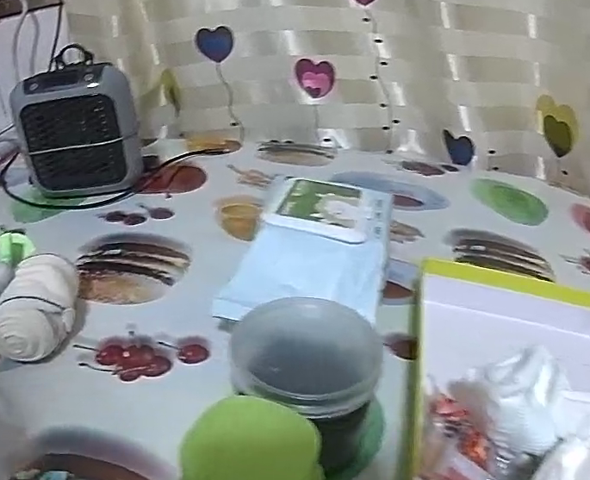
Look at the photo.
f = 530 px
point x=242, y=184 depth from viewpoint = 53.7cm
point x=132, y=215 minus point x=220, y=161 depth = -12.4cm
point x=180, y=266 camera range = 39.6cm
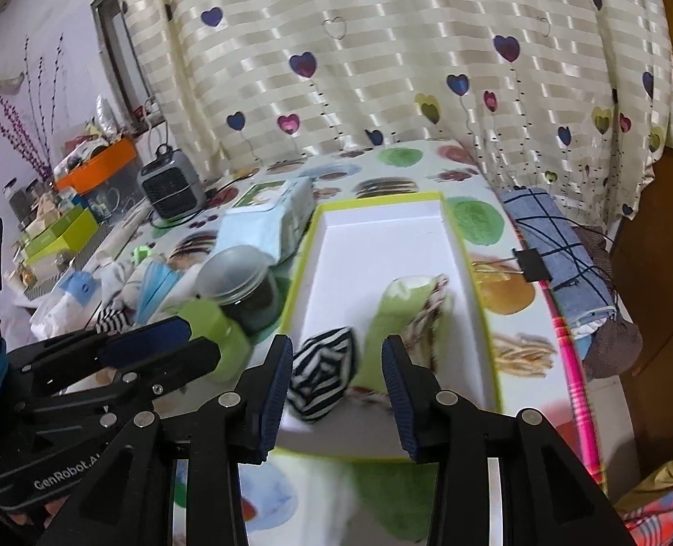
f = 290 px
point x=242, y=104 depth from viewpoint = 55.5cm
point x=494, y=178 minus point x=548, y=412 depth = 45.0cm
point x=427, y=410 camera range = 7.4cm
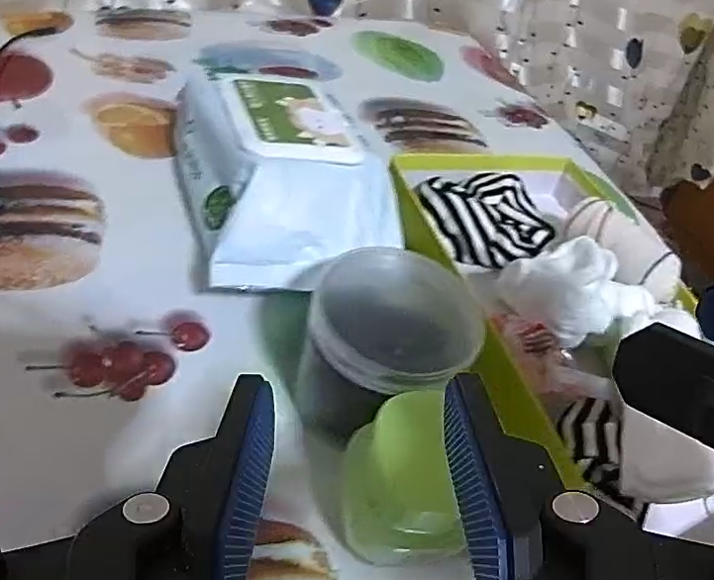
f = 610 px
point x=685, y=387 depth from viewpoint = 10.9cm
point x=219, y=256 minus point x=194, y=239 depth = -5.4cm
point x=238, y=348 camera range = 28.1cm
